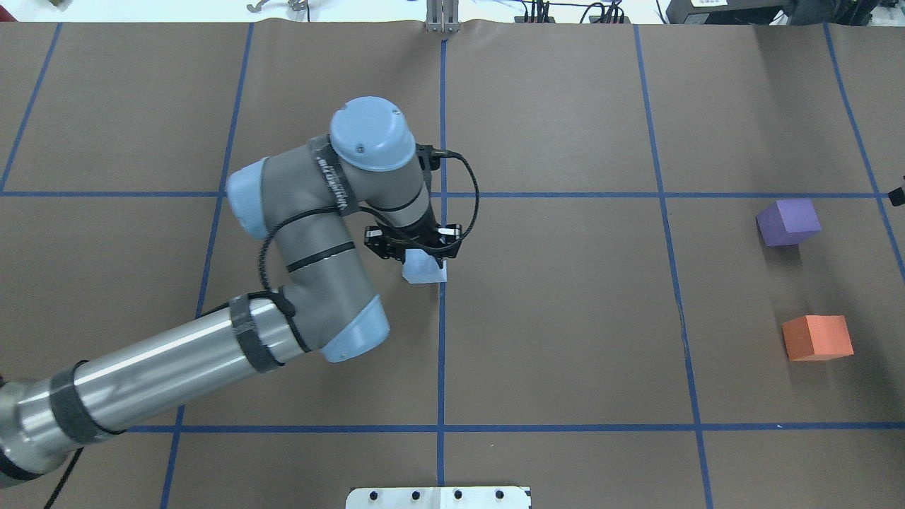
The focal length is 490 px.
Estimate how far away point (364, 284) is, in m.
0.52
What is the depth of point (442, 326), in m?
0.82
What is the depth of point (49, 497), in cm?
70.8
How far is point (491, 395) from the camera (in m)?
0.78
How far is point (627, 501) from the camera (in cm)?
72.6
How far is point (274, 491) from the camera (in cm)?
72.3
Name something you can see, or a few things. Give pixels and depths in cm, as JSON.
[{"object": "white pedestal column", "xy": [356, 497], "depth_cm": 71.0}, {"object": "aluminium frame post", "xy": [442, 16], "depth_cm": 99.1}, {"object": "orange foam block", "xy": [827, 337], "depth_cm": 75.3}, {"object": "purple foam block", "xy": [784, 222], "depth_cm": 82.2}]
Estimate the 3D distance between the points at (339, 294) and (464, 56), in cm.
69.6
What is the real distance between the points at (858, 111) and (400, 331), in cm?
99.0
